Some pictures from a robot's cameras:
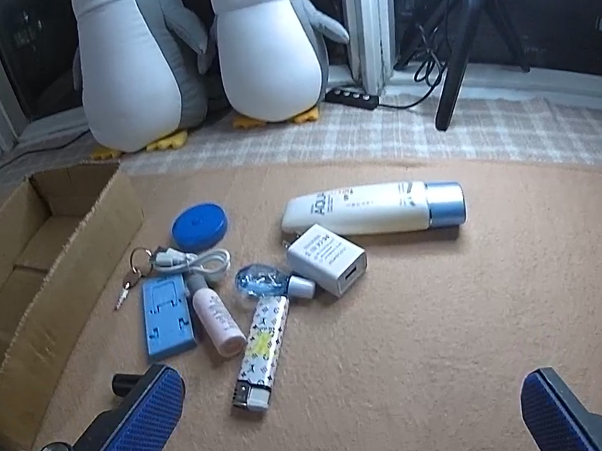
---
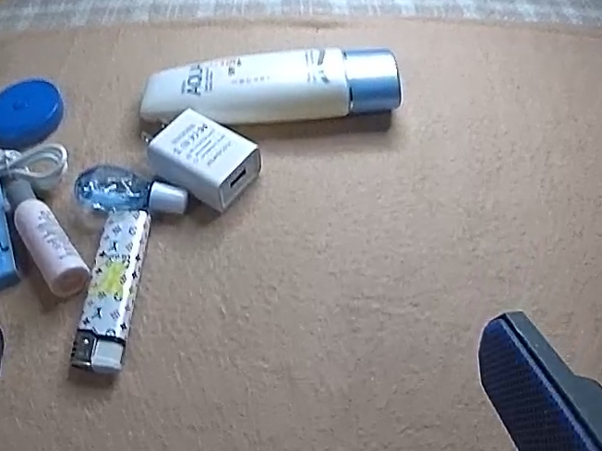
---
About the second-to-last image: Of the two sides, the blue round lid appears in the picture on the left.
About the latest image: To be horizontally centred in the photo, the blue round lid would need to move right.
